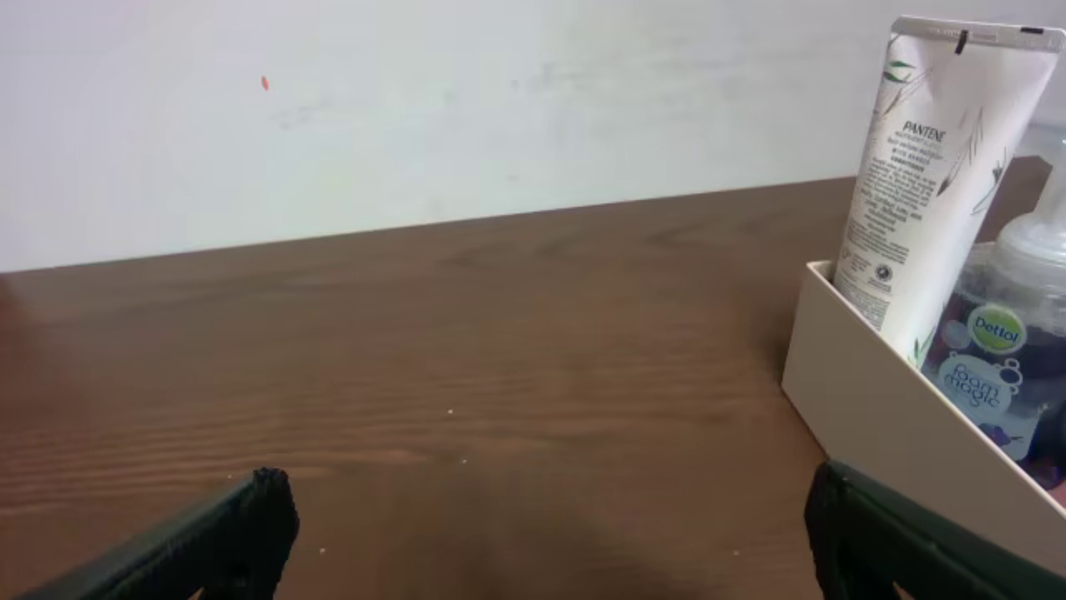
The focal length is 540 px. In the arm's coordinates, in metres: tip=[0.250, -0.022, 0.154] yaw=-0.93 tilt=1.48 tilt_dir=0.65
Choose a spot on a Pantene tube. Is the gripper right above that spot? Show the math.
Pantene tube: at (968, 69)
Going straight down, the gripper lands: below the picture
Error right in the picture ≈ 0.163 m
Error up in the picture ≈ 0.153 m
Picture right, in the arm's axes = (cos(yaw), sin(yaw)) = (cos(-0.93), sin(-0.93)) = (0.598, -0.802)
Picture up, in the arm's axes = (-sin(yaw), cos(yaw)) = (0.802, 0.598)
Move = error right × picture right + error up × picture up = 0.163 × (0.598, -0.802) + 0.153 × (0.802, 0.598) = (0.220, -0.039) m
New position = tip + move = (0.250, -0.022) + (0.220, -0.039) = (0.470, -0.061) m
Length of the move = √(0.220² + (-0.039)²) = 0.223 m
Lined up (within 0.02 m)? 0.223 ≥ 0.02, so no
